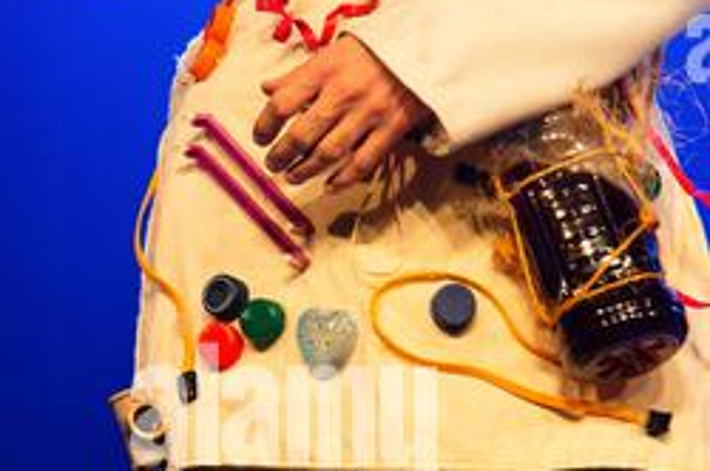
- What depth would a depth sensor at the camera report for the yellow cord at pixel (487, 373)?
- 2.01 m
- The clear plastic bottle at pixel (580, 248) — how long is it?
- 0.20 m
- Does the clear plastic bottle at pixel (580, 248) fit in 0.2 m of space side to side? Return a boolean.
- True
- If I drew a straight line from the clear plastic bottle at pixel (580, 248) to the yellow cord at pixel (487, 373), how long would it be?
- 0.13 m
- What is the depth value of the clear plastic bottle at pixel (580, 248)?
- 1.95 m
